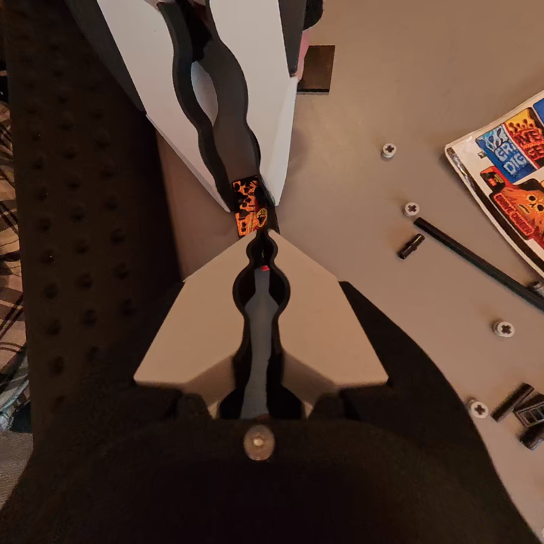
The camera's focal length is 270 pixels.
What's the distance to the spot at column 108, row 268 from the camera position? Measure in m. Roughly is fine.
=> 0.15 m.
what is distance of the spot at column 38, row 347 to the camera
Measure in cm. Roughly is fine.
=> 15 cm.
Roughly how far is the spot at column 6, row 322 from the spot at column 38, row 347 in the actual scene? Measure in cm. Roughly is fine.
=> 10 cm.
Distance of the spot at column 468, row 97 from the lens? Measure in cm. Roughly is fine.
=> 16 cm.
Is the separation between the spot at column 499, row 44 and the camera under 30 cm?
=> Yes.
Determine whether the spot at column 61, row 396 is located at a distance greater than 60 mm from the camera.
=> Yes.
